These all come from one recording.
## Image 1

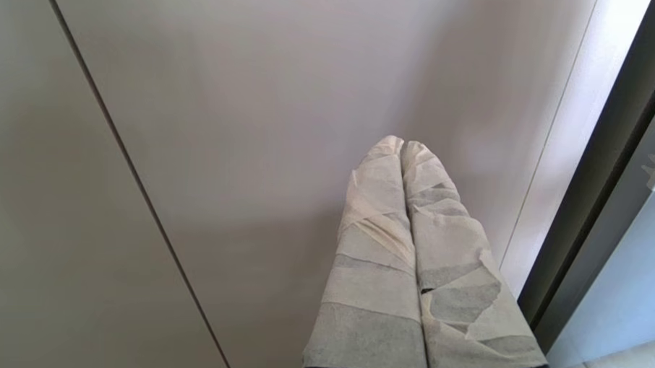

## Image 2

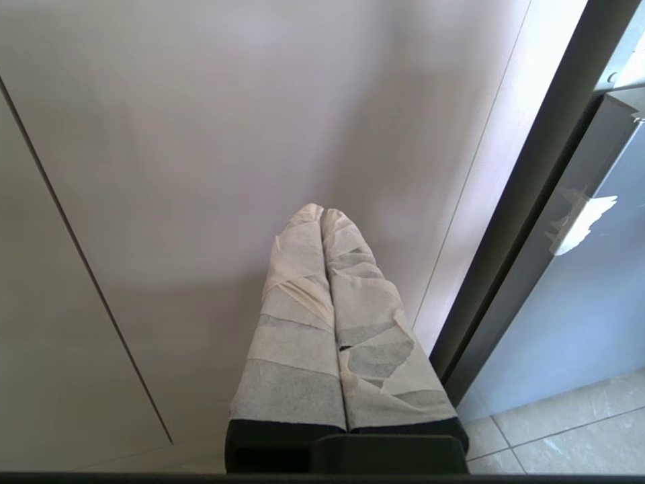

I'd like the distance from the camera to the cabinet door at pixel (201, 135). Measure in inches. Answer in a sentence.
It's roughly 16.2 inches from the lens.
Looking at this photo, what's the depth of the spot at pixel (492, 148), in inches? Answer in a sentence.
It's 22.1 inches away.
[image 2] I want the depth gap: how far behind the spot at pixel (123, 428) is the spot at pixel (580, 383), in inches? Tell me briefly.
13.1 inches more distance.
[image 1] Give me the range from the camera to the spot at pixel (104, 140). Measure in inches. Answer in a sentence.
Its depth is about 17.5 inches.
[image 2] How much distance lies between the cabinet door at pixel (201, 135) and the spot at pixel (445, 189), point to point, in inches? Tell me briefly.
Approximately 12.7 inches.
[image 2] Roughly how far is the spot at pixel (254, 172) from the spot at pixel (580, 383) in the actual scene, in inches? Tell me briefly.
Around 40.1 inches.
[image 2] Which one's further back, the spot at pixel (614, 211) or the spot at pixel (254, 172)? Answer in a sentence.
It's the spot at pixel (614, 211).
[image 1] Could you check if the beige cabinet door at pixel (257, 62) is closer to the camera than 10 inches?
No
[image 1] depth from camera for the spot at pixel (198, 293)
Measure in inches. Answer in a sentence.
The camera is 25.6 inches from the spot at pixel (198, 293).
